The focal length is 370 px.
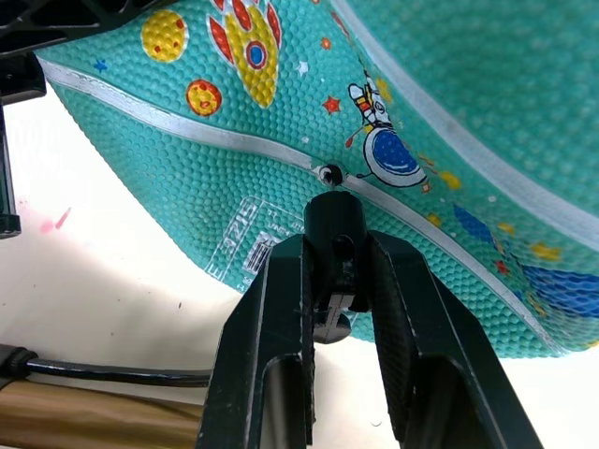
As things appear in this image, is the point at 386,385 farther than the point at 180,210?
No

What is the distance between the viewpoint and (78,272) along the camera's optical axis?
0.729 ft

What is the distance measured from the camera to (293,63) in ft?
0.33

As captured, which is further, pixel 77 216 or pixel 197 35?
pixel 77 216

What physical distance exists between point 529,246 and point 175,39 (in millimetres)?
93

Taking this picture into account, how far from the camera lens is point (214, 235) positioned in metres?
0.12

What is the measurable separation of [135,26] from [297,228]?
7.2 centimetres

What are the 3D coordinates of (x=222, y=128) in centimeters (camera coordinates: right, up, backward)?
(-2.2, 2.7, -10.5)

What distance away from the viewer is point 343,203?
0.323 feet

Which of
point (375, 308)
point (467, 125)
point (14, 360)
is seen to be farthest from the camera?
point (14, 360)

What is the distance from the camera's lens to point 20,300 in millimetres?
227

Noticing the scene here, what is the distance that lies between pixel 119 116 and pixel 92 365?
17.0 cm

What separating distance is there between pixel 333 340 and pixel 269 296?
5.0cm

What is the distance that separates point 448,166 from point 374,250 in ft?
0.10

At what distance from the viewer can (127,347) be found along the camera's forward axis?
211 mm

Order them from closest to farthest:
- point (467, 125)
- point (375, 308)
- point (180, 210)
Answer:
1. point (467, 125)
2. point (375, 308)
3. point (180, 210)

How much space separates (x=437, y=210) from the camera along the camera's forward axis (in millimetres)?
103

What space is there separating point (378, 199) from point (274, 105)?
0.04 m

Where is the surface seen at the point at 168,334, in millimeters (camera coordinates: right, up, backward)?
(-74, -65, -209)

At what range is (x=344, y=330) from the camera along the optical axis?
0.11 metres

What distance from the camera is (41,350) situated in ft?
0.72

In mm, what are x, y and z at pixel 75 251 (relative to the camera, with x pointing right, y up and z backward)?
(-137, -19, -223)

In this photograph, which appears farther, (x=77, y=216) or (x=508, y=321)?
(x=77, y=216)
